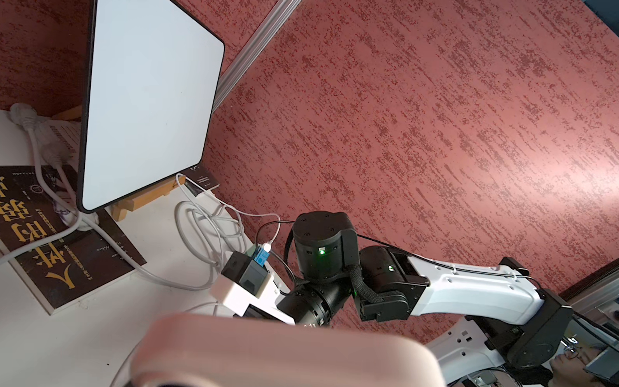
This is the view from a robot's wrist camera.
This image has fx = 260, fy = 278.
**Question:** how far away is pixel x=161, y=256 from the camera in this shot
**Answer:** About 457 mm from the camera.

**Question:** how far away is pixel x=229, y=1 from the camera in this shot
**Answer:** About 593 mm from the camera.

**Question:** how far away is pixel x=548, y=347 from the camera in this shot
**Answer:** About 384 mm from the camera.

**Question:** how far away is pixel x=478, y=330 from the camera in this shot
**Answer:** About 430 mm from the camera.

**Question:** how far away is pixel x=469, y=243 from the camera in this shot
**Answer:** About 734 mm from the camera.

**Question:** how far away is pixel x=588, y=9 from the camera in this shot
**Answer:** About 648 mm from the camera.

